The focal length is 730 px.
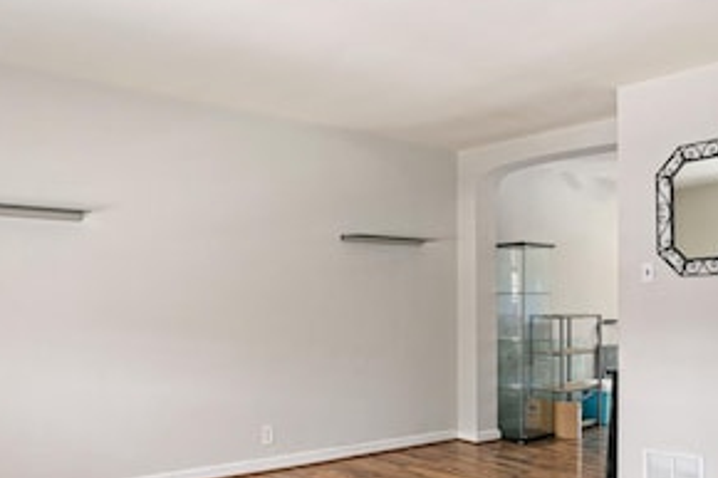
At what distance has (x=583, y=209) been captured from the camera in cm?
784

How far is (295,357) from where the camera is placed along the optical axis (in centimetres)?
528

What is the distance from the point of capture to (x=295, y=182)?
5389 millimetres

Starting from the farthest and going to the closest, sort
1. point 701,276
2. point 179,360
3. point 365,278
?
point 365,278, point 179,360, point 701,276

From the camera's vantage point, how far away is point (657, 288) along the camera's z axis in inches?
166

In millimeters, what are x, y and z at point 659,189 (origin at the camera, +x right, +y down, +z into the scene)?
(1736, -273, 4235)

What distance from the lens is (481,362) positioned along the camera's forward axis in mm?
6141

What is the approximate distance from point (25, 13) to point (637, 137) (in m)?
3.32

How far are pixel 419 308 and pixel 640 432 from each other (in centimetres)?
223

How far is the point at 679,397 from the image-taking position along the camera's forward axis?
13.3 ft

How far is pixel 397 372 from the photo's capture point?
5.84 meters

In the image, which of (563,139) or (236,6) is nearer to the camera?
(236,6)

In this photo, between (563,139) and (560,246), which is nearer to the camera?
(563,139)

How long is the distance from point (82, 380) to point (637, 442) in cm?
330

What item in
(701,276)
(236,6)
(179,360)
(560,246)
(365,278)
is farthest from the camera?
(560,246)

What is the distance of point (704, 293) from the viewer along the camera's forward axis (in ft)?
13.1

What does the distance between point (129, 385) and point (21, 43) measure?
2032 mm

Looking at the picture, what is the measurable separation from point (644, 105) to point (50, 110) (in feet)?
11.4

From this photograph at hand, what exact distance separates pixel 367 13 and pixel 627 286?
228cm

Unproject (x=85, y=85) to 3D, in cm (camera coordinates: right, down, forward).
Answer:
(-163, -90, 449)

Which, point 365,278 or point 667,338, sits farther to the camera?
point 365,278

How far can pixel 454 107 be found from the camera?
498 centimetres

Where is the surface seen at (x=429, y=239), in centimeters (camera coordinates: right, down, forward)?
(59, 2, 610)
